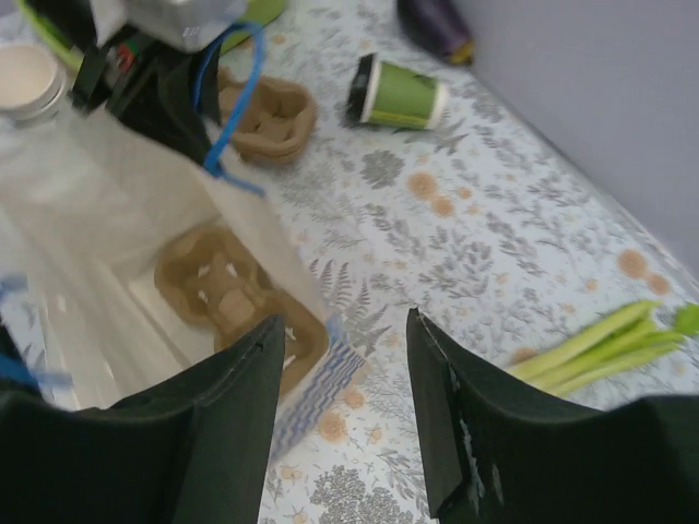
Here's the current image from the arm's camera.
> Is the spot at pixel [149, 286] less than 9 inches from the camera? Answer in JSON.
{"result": false}
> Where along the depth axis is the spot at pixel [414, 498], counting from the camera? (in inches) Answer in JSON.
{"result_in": 18.2}
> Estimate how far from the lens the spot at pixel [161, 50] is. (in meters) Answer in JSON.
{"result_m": 0.226}
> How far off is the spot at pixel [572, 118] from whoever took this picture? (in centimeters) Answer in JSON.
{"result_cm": 56.8}
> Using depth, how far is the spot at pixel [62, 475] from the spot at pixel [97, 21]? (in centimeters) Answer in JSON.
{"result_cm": 24.7}
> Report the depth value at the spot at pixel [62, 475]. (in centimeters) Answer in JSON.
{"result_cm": 4.0}
